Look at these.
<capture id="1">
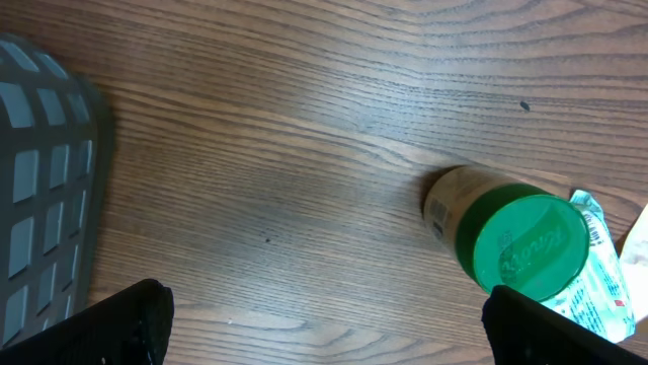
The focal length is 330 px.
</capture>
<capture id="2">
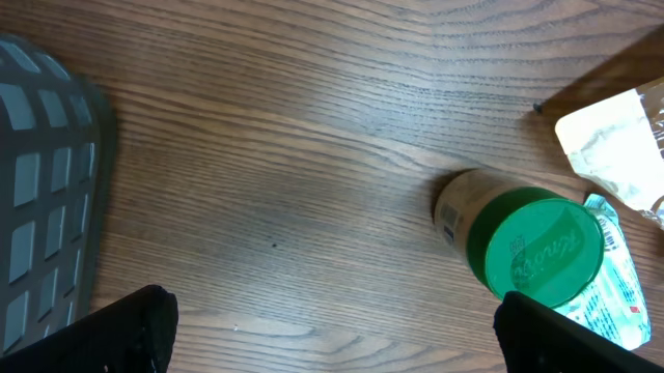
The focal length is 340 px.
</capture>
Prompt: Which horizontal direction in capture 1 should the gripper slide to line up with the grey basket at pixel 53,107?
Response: Left

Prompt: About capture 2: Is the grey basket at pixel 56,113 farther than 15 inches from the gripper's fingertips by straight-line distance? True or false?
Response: False

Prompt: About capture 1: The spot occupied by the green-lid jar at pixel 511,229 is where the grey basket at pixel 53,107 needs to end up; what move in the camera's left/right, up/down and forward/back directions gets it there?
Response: Right 9.1 inches, down 2.4 inches and forward 0.7 inches

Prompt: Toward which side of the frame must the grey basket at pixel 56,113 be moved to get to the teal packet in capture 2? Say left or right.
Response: Right

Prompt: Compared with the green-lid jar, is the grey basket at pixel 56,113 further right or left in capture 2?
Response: Left

